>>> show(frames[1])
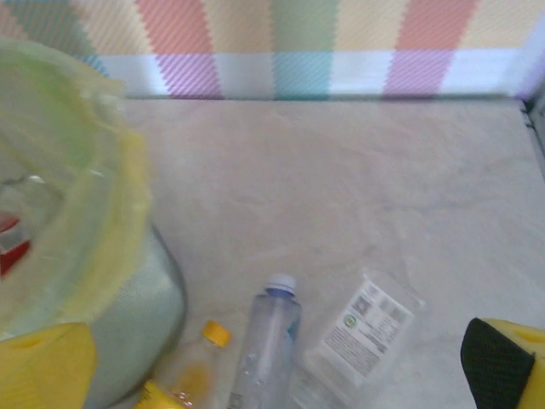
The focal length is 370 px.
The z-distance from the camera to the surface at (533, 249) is 461mm.
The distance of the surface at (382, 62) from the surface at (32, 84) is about 454mm.
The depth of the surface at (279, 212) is 500mm.
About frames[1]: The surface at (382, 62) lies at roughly 545mm from the camera.
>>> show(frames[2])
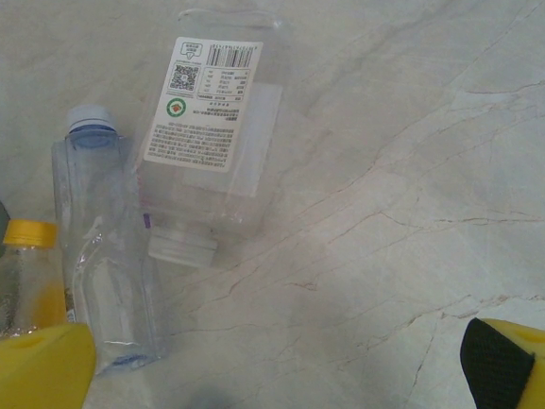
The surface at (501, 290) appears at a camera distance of 210mm.
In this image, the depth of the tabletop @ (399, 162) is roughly 239mm.
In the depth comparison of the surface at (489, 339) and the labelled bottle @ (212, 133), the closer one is the surface at (489, 339).
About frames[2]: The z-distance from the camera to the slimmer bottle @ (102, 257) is 224mm.
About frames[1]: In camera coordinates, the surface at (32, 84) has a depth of 274mm.
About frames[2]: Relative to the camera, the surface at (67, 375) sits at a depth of 82mm.
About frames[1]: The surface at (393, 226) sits 483mm from the camera.
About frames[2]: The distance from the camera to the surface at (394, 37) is 258mm.
